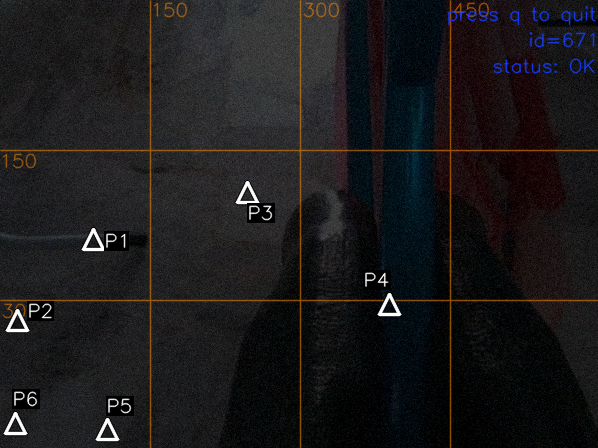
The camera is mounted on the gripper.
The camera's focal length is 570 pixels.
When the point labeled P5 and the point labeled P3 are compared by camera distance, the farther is the point labeled P3.
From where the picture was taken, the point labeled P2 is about 95.7 centimetres away.
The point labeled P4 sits 6.5 centimetres from the camera.
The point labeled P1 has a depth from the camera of 94.8 centimetres.
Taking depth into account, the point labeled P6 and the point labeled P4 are 93.9 centimetres apart.
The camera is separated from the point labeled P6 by 86.1 centimetres.
